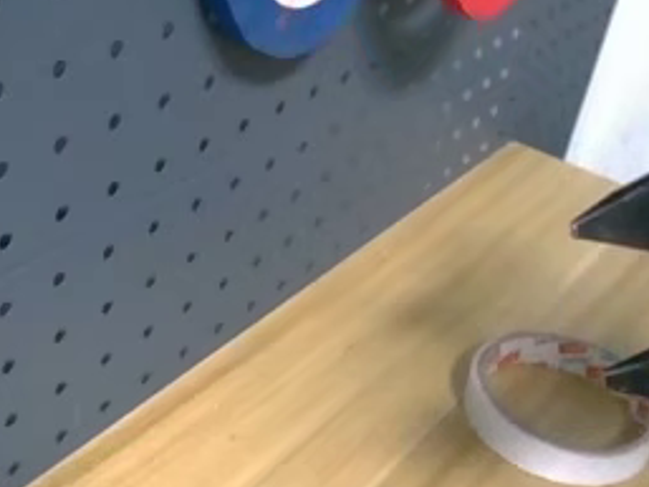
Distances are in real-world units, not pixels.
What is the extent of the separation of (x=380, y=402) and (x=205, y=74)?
15.4 cm

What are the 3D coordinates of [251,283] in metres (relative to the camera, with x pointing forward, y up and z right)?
(0.427, -0.018, -0.032)

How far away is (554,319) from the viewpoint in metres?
0.485

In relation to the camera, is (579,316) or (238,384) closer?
(238,384)

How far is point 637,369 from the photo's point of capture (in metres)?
0.336

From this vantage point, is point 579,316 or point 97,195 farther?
point 579,316

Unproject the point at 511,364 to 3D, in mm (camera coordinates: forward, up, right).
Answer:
(450, -55, 82)

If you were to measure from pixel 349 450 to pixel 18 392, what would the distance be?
13.2cm

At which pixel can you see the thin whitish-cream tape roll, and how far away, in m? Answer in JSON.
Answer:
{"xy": [561, 404], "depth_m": 0.429}

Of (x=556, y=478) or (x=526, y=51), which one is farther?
(x=526, y=51)

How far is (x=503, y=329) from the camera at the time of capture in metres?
0.470

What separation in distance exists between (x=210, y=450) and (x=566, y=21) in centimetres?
39.3

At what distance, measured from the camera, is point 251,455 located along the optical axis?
1.220 feet

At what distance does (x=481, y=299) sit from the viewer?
19.30 inches

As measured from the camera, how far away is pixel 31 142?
11.03 inches

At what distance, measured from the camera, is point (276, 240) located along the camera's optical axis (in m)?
0.432

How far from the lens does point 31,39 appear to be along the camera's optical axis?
0.875ft

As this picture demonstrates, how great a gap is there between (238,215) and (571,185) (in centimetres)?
28.2
